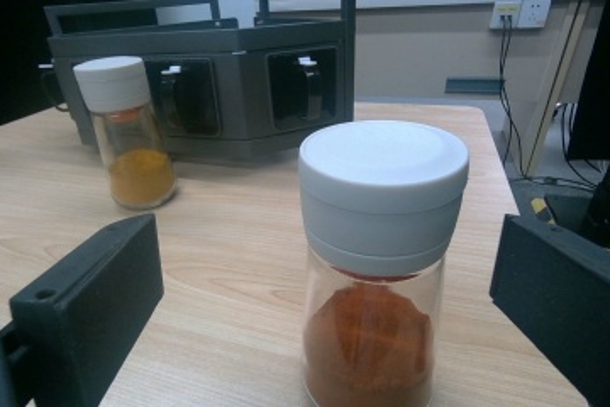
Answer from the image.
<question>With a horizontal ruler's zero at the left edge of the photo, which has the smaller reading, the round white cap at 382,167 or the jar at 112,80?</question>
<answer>The jar</answer>
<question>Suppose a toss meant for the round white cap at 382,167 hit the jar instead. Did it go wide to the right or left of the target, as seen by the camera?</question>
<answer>Left</answer>
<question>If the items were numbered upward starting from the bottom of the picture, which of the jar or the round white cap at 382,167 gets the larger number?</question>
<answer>The jar</answer>
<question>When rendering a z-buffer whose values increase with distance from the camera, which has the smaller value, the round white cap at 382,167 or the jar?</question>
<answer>The round white cap</answer>
